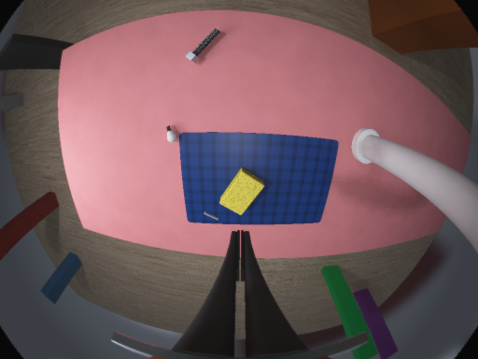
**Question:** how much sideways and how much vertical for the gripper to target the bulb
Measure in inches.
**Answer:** I'd say 5.6 inches left and 1.4 inches up.

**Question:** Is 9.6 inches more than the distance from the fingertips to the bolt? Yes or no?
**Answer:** No

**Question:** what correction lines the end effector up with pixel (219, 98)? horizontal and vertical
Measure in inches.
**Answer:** Adjust 1.6 inches left and 4.2 inches up.

